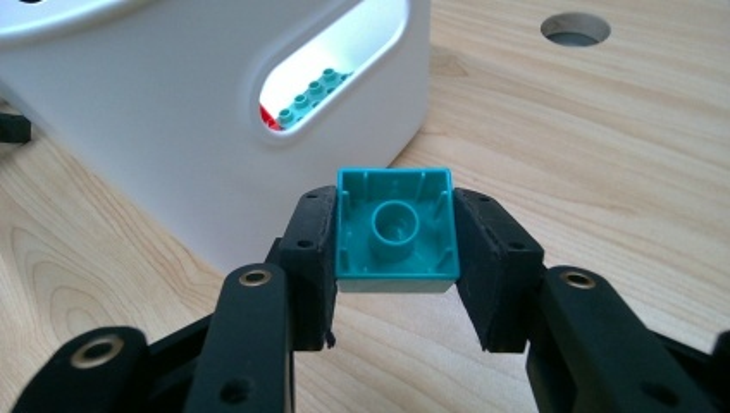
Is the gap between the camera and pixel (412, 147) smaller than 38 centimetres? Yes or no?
Yes.

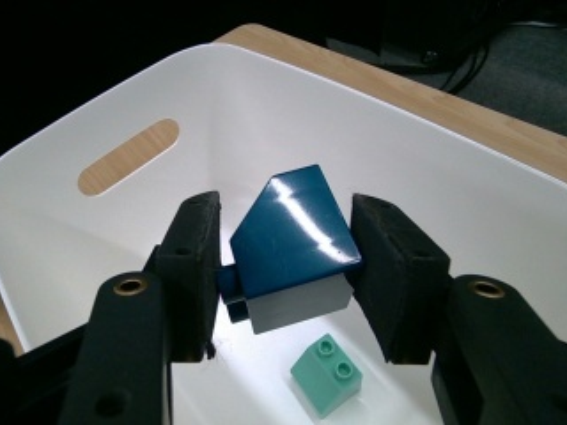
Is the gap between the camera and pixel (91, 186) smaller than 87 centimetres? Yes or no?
Yes.

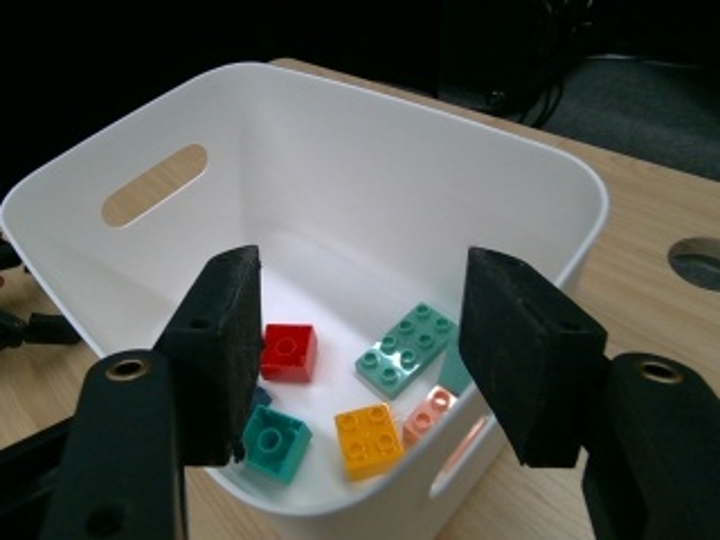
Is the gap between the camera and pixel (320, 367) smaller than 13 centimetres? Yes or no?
No.

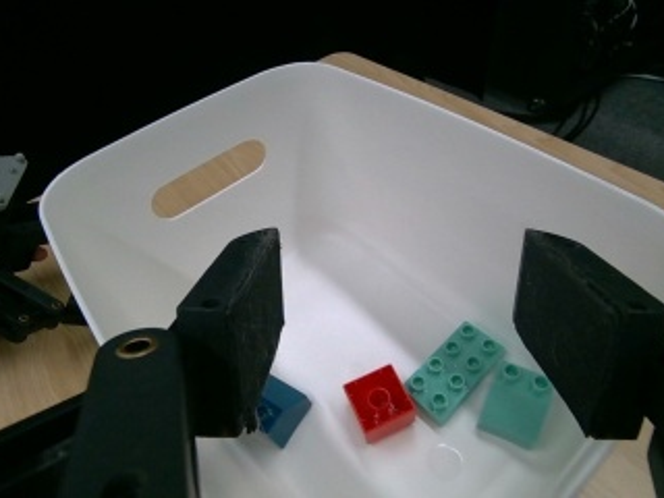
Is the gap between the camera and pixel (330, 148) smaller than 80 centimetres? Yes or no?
Yes.

